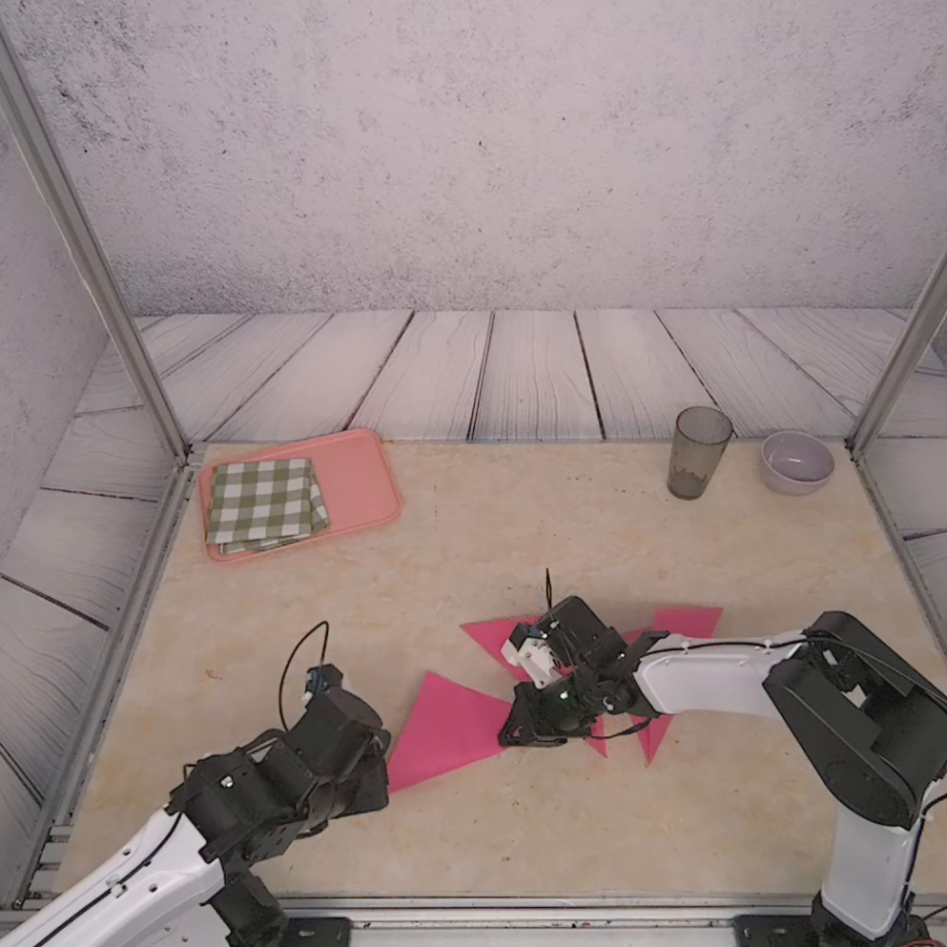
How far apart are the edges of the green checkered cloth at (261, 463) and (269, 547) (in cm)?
15.8
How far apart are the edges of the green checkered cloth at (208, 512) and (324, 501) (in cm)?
18.2
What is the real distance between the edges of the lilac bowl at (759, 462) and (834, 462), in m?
0.12
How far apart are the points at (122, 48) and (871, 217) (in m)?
0.96
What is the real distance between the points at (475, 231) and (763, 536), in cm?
63.0
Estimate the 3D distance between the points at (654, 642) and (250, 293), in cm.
76.1
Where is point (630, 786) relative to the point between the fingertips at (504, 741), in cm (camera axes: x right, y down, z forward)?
15.1, 4.2, -3.4
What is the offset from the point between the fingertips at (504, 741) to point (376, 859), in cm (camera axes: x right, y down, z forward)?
-14.7, 10.5, -8.5
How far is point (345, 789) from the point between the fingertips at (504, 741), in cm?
27.5
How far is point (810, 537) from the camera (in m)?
1.12
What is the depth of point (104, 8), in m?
0.79
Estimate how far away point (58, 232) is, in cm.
94.5
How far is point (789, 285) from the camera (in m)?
1.05
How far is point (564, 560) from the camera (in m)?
1.09
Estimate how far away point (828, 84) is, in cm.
85.4
